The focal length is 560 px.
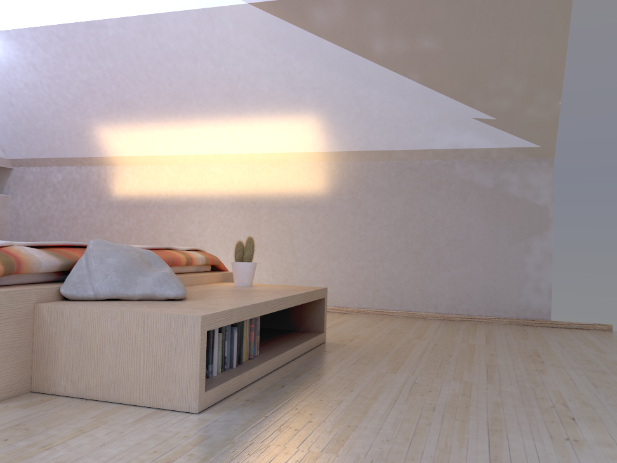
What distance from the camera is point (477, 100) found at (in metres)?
3.99

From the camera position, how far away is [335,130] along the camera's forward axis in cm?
444

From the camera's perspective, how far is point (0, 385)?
5.94ft

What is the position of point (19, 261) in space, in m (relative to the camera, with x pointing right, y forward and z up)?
(-1.02, 1.99, -0.11)

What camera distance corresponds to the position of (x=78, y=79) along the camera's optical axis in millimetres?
4704

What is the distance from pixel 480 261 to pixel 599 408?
2.35 meters

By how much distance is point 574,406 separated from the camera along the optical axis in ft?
6.50

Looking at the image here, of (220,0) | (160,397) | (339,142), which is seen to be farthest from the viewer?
(339,142)

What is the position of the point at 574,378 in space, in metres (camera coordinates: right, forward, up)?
(1.15, 2.44, -0.63)

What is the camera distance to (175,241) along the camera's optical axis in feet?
16.6

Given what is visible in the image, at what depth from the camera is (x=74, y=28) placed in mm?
4380

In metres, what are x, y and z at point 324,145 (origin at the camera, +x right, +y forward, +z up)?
(0.13, 4.55, 0.70)

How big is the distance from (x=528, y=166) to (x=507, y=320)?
3.79 feet

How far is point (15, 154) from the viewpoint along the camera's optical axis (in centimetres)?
549

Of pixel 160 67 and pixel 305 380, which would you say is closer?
pixel 305 380

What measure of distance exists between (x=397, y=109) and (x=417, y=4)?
780 millimetres

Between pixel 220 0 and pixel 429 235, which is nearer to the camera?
pixel 220 0

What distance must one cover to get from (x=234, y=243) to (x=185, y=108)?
1.20m

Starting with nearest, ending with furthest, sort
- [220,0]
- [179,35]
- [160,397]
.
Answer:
[160,397] < [220,0] < [179,35]

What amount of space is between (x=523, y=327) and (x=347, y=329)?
1347 millimetres

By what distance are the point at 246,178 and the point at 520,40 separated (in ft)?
7.84

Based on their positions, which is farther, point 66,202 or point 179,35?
point 66,202

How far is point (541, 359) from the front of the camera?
2.85 m
